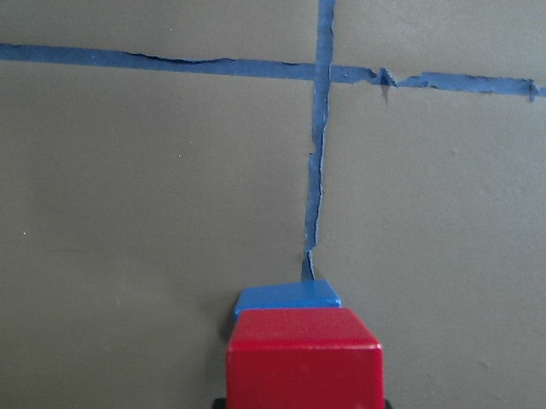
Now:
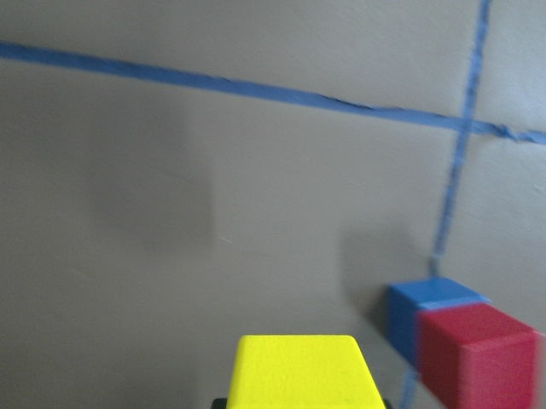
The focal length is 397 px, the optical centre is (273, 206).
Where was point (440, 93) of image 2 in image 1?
[282, 36]
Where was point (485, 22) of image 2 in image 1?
out of view
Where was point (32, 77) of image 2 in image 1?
out of view
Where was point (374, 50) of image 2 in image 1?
out of view
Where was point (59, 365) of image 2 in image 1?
out of view
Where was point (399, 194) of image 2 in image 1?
[242, 169]
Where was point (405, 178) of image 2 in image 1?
[248, 147]
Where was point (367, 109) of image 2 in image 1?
[183, 65]
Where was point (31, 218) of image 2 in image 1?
out of view
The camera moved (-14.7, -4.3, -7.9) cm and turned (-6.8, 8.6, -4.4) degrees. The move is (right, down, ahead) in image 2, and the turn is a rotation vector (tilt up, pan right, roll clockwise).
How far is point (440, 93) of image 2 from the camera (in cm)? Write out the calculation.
Match in image 1: (282, 36)
Lens distortion: small
Without the rotation = (282, 36) rotated by (6.8, -8.6, 4.4) degrees = (237, -25)
Disparity in x = 237 - 440 = -203 px
Pixels from centre = 237 - 273 = -36 px
Depth = (focal length * move right - pixels from centre * move ahead) / disparity = (397 * (-14.7) - (-36) * (-7.9)) / (-203) = (-5835.9 - 284.4) / (-203) = -6120.3 / (-203) = 30.1 cm
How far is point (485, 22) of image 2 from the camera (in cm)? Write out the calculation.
Match in image 1: out of view, so can't triangulate
Estimated depth ~ 30.1 cm
